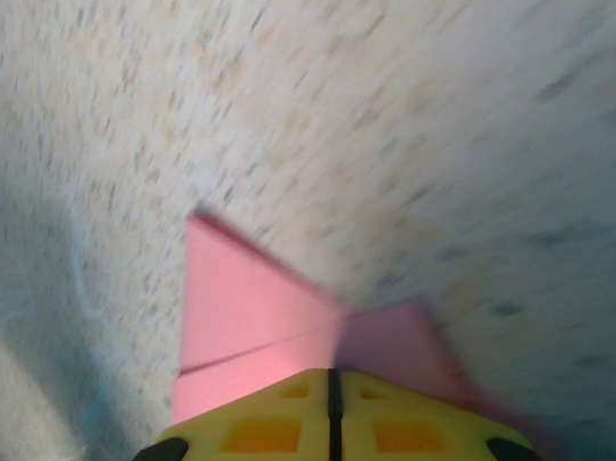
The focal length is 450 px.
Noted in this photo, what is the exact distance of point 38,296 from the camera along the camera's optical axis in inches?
8.81

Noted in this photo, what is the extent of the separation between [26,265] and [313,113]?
204mm

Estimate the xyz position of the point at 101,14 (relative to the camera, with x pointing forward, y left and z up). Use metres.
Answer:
(0.123, 0.057, 0.060)

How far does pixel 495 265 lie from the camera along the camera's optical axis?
0.066m

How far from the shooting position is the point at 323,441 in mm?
62

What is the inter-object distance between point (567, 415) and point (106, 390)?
18.2 cm

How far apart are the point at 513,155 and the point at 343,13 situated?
0.037 metres

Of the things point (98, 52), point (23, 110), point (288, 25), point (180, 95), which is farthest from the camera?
point (23, 110)

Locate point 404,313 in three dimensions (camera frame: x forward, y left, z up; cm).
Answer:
(7.9, -1.7, -1.5)

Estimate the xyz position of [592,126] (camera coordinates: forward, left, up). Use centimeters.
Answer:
(5.3, -3.5, 1.3)

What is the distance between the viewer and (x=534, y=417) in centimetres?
6.7

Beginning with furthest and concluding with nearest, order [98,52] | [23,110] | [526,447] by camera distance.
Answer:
[23,110] > [98,52] > [526,447]

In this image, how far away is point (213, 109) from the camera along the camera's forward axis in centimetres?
10.1

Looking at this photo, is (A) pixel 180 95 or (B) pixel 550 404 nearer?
(B) pixel 550 404

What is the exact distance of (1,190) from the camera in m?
0.222

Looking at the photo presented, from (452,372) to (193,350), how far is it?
0.269 ft

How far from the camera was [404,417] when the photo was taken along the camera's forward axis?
0.069 metres

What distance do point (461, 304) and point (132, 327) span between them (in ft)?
0.409

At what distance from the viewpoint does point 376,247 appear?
0.261 ft

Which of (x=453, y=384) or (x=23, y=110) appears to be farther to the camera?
(x=23, y=110)

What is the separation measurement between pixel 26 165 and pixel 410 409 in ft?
0.620

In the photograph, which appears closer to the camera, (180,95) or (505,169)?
(505,169)

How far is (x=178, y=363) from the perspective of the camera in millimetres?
142
